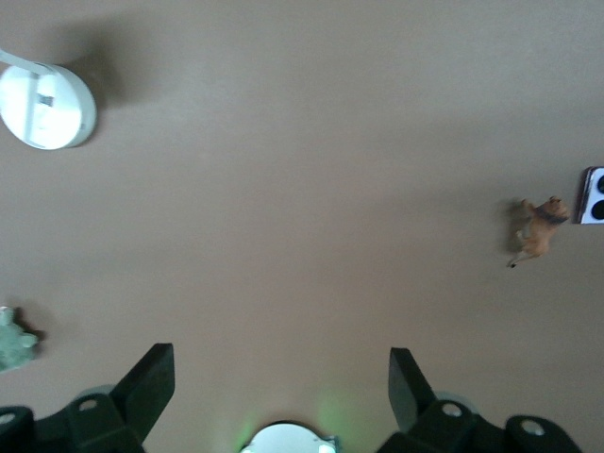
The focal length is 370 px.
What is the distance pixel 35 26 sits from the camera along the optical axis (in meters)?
0.507

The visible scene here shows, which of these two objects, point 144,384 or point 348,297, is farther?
point 348,297

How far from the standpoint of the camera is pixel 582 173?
0.540 m

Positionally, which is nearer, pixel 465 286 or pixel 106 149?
pixel 106 149

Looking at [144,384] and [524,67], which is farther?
[524,67]

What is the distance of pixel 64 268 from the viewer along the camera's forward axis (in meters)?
0.620

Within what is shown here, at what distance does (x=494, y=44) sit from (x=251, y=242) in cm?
44.9

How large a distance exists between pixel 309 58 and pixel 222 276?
0.362m

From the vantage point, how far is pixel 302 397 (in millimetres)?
683

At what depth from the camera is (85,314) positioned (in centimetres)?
64.7

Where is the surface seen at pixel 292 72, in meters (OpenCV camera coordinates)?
(-0.018, -0.223, 0.512)

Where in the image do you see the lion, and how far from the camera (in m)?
(536, 231), 0.522 m

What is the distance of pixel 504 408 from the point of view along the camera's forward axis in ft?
2.208

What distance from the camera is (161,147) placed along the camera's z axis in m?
0.551

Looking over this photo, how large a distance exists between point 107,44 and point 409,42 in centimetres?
42.1

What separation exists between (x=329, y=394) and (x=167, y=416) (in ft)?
1.060

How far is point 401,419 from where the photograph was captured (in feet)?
0.428

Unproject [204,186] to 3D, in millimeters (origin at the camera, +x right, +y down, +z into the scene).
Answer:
(-156, -68, 567)
